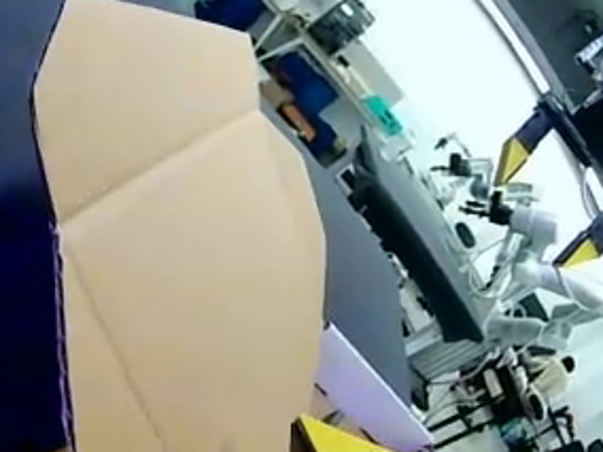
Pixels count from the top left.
Question: Determine the distance from the surface at [544, 374] to the surface at [559, 346]. (in m)
Answer: 3.71 m

Question: In this image, which is closer: the surface at [408, 60] or the surface at [559, 346]?
Answer: the surface at [559, 346]

Question: what is distance of the surface at [544, 374] to the camera
(in m)
Answer: 4.60 m

Question: Tell me which of the surface at [506, 357] and the surface at [493, 238] sits nearer to the lens.
Answer: the surface at [506, 357]

